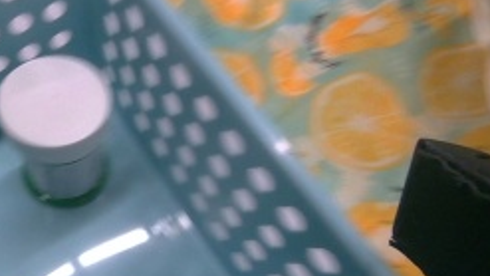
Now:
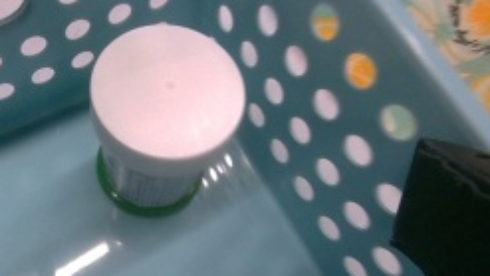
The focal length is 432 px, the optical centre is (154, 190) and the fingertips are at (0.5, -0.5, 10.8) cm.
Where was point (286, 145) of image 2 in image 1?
[162, 140]
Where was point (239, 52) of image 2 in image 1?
[118, 74]
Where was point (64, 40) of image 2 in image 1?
out of view
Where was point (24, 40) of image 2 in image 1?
out of view
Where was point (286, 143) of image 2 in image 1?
[161, 138]
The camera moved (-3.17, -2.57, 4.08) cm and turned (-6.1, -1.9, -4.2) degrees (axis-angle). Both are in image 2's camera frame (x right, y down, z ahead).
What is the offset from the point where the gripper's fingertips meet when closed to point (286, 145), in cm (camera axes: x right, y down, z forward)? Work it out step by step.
Match in image 1: (162, 140)
Lens distortion: small
With the camera's turn undone = (162, 140) rotated by (6.1, 1.9, 4.2) degrees = (182, 94)
Disparity in x = 182 − 286 = -104 px
Pixels from centre = 182 − 154 = 28 px
Depth = (focal length × move right − pixels from centre × move ahead) ÷ disparity = (432 × (-3.17) − 28 × 4.08) ÷ (-104) = (-1369.44 − 114.24) ÷ (-104) = -1483.68 ÷ (-104) = 14.3 cm
Right of the camera = (x − centre x) × depth ÷ focal length = (286 − 154) × 14.3 ÷ 432 = 4.4 cm
Down from the camera = (y − centre y) × depth ÷ focal length = (145 − 190) × 14.3 ÷ 432 = -1.5 cm
From the fingertips = (right, down, depth) − fingertips = (4.4, -1.5, 14.3) − (0.5, -0.5, 10.8) = (3.9, -1.0, 3.5) cm
Between the fingers? no
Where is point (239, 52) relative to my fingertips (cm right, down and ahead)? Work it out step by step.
Match in image 1: (118, 74)
Lens distortion: small
With the camera's turn undone = (118, 74) rotated by (6.1, 1.9, 4.2) degrees = (142, 21)
Disparity in x = 142 − 239 = -97 px
Pixels from centre = 142 − 154 = -12 px
Depth = (focal length × move right − pixels from centre × move ahead) ÷ disparity = (432 × (-3.17) − (-12) × 4.08) ÷ (-97) = (-1369.44 − (-48.96)) ÷ (-97) = -1320.48 ÷ (-97) = 13.6 cm
Right of the camera = (x − centre x) × depth ÷ focal length = (239 − 154) × 13.6 ÷ 432 = 2.7 cm
Down from the camera = (y − centre y) × depth ÷ focal length = (52 − 190) × 13.6 ÷ 432 = -4.3 cm
From the fingertips = (right, down, depth) − fingertips = (2.7, -4.3, 13.6) − (0.5, -0.5, 10.8) = (2.2, -3.8, 2.8) cm
Between the fingers? no
